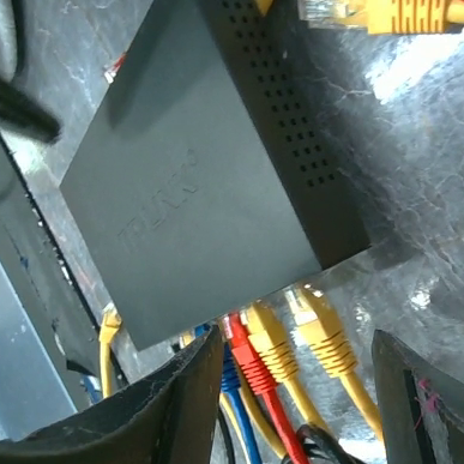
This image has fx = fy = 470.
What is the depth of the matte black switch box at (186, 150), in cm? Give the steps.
Physical size ≈ 9.7 cm
Endpoints: (134, 41), (256, 297)
Size in pixels = sqrt((256 - 134)^2 + (297 - 41)^2) = 284 px
Distance = focal length * physical size / size in pixels = 470 * 9.7 / 284 = 16.1 cm
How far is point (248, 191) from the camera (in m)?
0.147
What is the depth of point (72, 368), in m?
0.376
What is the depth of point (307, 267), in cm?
14.0
